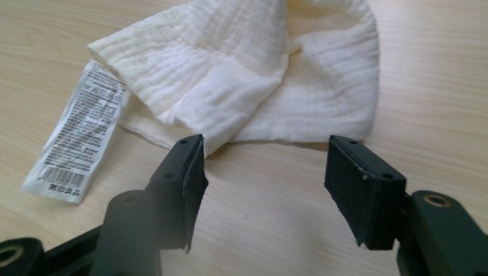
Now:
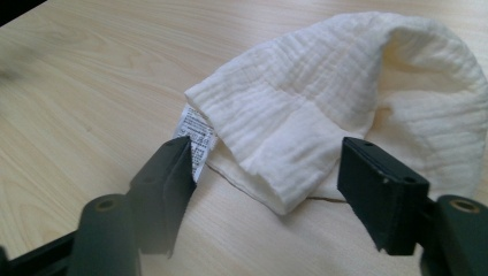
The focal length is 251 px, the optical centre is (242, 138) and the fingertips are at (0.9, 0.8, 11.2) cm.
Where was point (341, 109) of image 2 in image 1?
[257, 55]
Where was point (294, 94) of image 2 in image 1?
[213, 52]
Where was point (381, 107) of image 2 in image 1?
[293, 50]
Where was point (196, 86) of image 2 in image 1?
[101, 40]
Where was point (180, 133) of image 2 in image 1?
[83, 89]
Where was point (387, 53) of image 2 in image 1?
out of view
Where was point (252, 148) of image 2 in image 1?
[171, 102]
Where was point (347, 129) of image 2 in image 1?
[265, 74]
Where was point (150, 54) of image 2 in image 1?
[54, 31]
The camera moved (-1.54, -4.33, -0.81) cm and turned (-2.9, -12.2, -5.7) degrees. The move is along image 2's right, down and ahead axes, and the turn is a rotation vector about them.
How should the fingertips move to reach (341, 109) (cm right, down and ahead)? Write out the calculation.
In image 1: (257, 55)
Lens distortion: small
With the camera's turn undone = (257, 55) rotated by (2.9, 12.2, 5.7) degrees = (322, 42)
Shift in y = 42 - 109 = -67 px
Pixels from centre = 42 - 138 = -96 px
Depth = (focal length * move down - pixels from centre * move ahead) / shift = (251 * (-4.33) - (-96) * (-0.81)) / (-67) = (-1086.83 - 77.76) / (-67) = -1164.59 / (-67) = 17.4 cm
Right of the camera = (x - centre x) * depth / focal length = (341 - 242) * 17.4 / 251 = 6.9 cm
Down from the camera = (y - centre y) * depth / focal length = (109 - 138) * 17.4 / 251 = -2.0 cm
From the fingertips = (right, down, depth) - fingertips = (6.9, -2.0, 17.4) - (0.9, 0.8, 11.2) = (6.0, -2.8, 6.2) cm
Is that point where the fingertips would close? no
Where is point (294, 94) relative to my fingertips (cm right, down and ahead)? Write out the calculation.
In image 1: (213, 52)
Lens distortion: small
With the camera's turn undone = (213, 52) rotated by (2.9, 12.2, 5.7) degrees = (276, 38)
Shift in y = 38 - 94 = -56 px
Pixels from centre = 38 - 138 = -100 px
Depth = (focal length * move down - pixels from centre * move ahead) / shift = (251 * (-4.33) - (-100) * (-0.81)) / (-56) = (-1086.83 - 81) / (-56) = -1167.83 / (-56) = 20.9 cm
Right of the camera = (x - centre x) * depth / focal length = (294 - 242) * 20.9 / 251 = 4.3 cm
Down from the camera = (y - centre y) * depth / focal length = (94 - 138) * 20.9 / 251 = -3.7 cm
From the fingertips = (right, down, depth) - fingertips = (4.3, -3.7, 20.9) - (0.9, 0.8, 11.2) = (3.4, -4.5, 9.7) cm
Is that point where the fingertips would close? no
